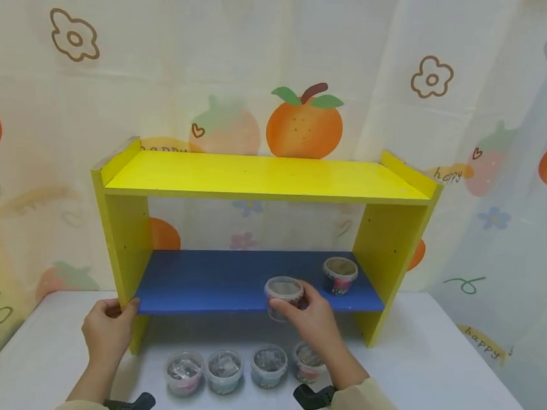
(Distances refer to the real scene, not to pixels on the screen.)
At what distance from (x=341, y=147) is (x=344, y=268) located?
27.7cm

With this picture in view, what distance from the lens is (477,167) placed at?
70.8cm

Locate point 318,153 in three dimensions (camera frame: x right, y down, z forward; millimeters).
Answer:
(96, -120, 653)

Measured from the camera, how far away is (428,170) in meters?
0.654

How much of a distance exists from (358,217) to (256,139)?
1.059ft

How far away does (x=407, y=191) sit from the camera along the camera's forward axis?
1.673ft

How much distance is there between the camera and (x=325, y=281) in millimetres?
639

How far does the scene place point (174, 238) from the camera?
0.704 meters

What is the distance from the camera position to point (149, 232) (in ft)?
2.182

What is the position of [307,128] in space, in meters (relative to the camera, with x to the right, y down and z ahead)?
(0.067, -0.169, 0.618)

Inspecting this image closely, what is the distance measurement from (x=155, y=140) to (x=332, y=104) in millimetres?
347

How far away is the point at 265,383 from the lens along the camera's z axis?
55.4cm

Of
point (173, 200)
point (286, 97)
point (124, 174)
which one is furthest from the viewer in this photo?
point (173, 200)

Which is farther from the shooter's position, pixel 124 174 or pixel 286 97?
pixel 286 97

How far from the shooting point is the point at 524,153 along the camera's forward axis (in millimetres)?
665

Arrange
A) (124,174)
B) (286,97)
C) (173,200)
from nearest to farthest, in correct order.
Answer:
(124,174) < (286,97) < (173,200)

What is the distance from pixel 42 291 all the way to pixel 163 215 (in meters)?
0.378

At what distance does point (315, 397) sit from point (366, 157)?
495 millimetres

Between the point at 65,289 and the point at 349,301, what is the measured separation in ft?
2.277

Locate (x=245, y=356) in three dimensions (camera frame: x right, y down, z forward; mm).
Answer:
(-52, 314, 564)

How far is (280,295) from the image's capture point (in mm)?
531
